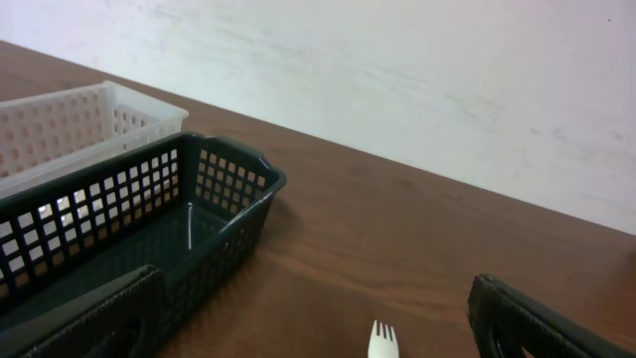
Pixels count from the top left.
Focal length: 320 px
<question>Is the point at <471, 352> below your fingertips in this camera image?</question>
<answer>Yes.</answer>
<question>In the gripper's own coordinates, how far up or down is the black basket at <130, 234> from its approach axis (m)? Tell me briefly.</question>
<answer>It's 0.109m down.</answer>
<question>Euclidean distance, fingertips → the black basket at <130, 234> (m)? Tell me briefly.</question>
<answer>Something like 0.284m.</answer>
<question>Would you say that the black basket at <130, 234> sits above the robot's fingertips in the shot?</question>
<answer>Yes.</answer>
